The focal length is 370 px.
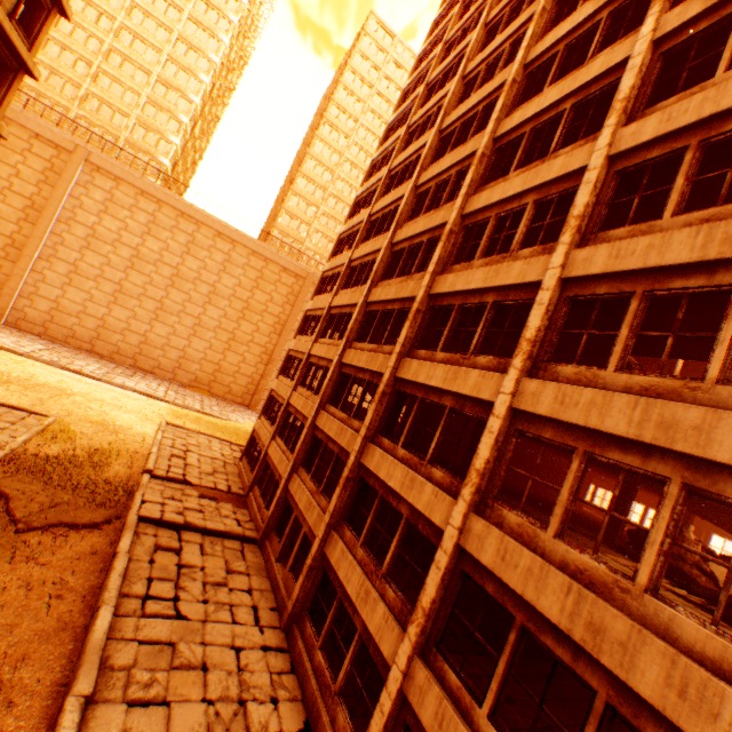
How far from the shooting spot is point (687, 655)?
169 inches

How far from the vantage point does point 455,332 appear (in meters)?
16.6

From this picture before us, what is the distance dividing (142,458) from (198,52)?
52.6 m

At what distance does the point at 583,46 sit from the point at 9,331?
44.0 meters

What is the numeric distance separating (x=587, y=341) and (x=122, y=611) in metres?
15.4

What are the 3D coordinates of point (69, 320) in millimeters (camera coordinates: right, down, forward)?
(-29473, -4486, 36344)

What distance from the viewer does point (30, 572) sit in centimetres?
1032

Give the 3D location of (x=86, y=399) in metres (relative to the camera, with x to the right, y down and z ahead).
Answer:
(-18.67, 2.25, 24.44)

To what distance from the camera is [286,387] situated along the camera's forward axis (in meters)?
22.5

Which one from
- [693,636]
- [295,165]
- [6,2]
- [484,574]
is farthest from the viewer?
[295,165]

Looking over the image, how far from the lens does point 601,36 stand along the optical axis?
33.9ft

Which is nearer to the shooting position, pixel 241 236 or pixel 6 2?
pixel 6 2

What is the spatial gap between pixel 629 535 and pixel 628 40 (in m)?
14.0

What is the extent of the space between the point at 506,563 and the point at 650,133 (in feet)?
29.2

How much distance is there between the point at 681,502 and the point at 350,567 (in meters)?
7.93

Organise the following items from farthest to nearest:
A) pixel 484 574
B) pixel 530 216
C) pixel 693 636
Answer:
pixel 530 216 > pixel 484 574 > pixel 693 636

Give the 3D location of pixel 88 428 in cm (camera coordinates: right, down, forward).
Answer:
(-1649, 371, 2177)

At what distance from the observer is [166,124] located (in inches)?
1802

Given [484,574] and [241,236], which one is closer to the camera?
[484,574]

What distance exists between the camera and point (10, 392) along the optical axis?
2205 cm

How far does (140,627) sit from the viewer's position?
374 inches

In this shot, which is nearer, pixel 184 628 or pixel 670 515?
pixel 670 515

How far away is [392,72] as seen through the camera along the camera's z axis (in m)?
57.7
